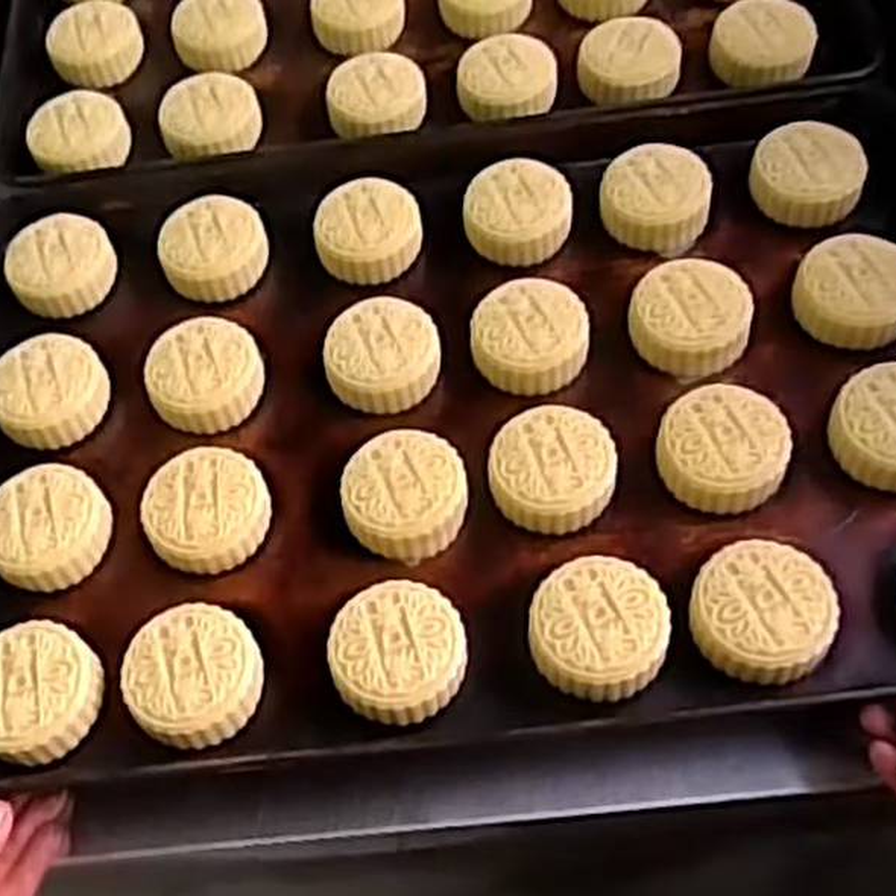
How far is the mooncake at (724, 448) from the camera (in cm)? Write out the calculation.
Opposite edges: (654, 448), (793, 448)
Real size ≈ 7.3 cm
Size in the image = 793 − 654 = 139 px
Focal length ≈ 1120 px
Depth = focal length × real size / size in the image = 1120 × 7.3 / 139 = 58.8 cm
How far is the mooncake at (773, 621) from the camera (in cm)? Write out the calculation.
Opposite edges: (688, 611), (841, 611)
Real size ≈ 7.4 cm
Size in the image = 841 − 688 = 153 px
Depth = focal length × real size / size in the image = 1120 × 7.4 / 153 = 54.2 cm
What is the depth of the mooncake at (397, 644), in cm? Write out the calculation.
Opposite edges: (397, 579), (397, 727)
Real size ≈ 7.2 cm
Size in the image = 727 − 579 = 148 px
Depth = focal length × real size / size in the image = 1120 × 7.2 / 148 = 54.5 cm
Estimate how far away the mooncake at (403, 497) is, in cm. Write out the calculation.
Opposite edges: (405, 429), (405, 565)
Real size ≈ 7.3 cm
Size in the image = 565 − 429 = 136 px
Depth = focal length × real size / size in the image = 1120 × 7.3 / 136 = 60.1 cm
